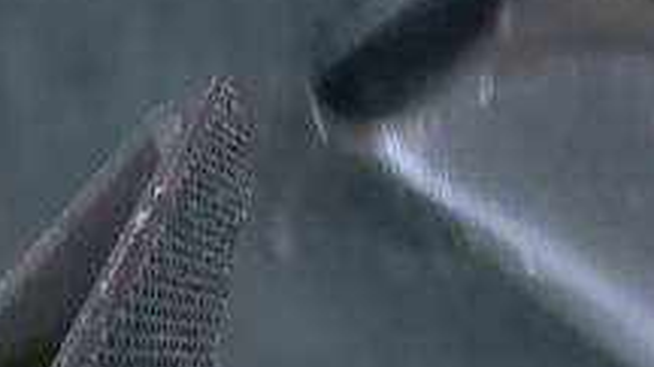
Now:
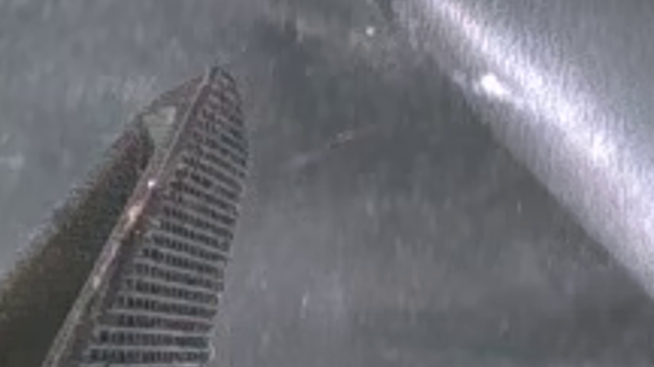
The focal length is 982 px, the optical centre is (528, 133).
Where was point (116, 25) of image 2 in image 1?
[284, 287]
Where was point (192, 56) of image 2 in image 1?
[331, 297]
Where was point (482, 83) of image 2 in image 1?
[528, 271]
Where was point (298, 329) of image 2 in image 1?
out of view
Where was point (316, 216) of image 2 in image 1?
out of view
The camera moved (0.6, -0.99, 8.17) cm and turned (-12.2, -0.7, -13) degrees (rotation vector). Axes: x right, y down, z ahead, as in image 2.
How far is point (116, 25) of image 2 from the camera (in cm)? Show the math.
Match in image 1: (284, 287)
Lens distortion: small
With the camera's turn undone = (284, 287) rotated by (12.2, 0.7, 13) degrees = (293, 21)
Shift in x = 293 − 116 = 177 px
Pixels from centre = 293 − 528 = -235 px
Depth = (focal length × move right − pixels from centre × move ahead) ÷ shift = (982 × 0.6 − (-235) × 8.17) ÷ 177 = (589.2 − (-1919.95)) ÷ 177 = 2509.15 ÷ 177 = 14.2 cm
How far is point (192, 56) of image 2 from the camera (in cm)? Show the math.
Match in image 1: (331, 297)
Lens distortion: small
With the camera's turn undone = (331, 297) rotated by (12.2, 0.7, 13) degrees = (337, 41)
Shift in x = 337 − 192 = 145 px
Pixels from centre = 337 − 528 = -191 px
Depth = (focal length × move right − pixels from centre × move ahead) ÷ shift = (982 × 0.6 − (-191) × 8.17) ÷ 145 = (589.2 − (-1560.47)) ÷ 145 = 2149.67 ÷ 145 = 14.8 cm
